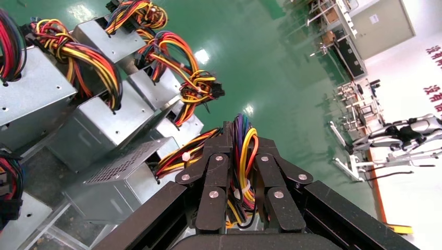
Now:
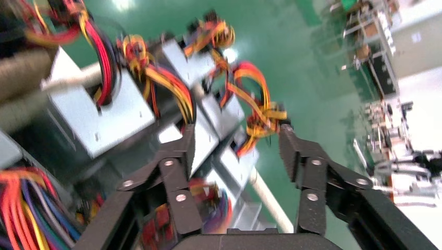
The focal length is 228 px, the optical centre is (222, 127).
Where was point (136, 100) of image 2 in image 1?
[53, 75]
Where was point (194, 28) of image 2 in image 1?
[116, 7]
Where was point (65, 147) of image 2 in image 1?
out of view
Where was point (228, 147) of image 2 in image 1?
[165, 117]
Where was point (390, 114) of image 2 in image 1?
[361, 93]
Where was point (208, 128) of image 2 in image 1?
[140, 100]
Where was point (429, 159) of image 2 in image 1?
[399, 128]
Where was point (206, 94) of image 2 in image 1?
[138, 69]
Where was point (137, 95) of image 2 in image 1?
[54, 70]
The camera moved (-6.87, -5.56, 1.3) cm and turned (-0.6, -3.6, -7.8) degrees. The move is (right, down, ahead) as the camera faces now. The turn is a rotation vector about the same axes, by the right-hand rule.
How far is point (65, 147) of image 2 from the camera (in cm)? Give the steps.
In image 1: out of view, so can't triangulate
Estimated depth: about 22.4 cm
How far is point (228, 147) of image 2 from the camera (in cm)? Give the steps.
In image 1: (165, 117)
Lens distortion: small
Without the rotation = (165, 117) rotated by (0.6, 3.6, 7.8) degrees = (182, 108)
Disparity in x = 182 - 228 = -46 px
Pixels from centre = 182 - 222 = -40 px
Depth = (focal length * move right - pixels from centre * move ahead) / disparity = (228 * (-6.87) - (-40) * 1.3) / (-46) = (-1566.36 - (-52)) / (-46) = -1514.36 / (-46) = 32.9 cm
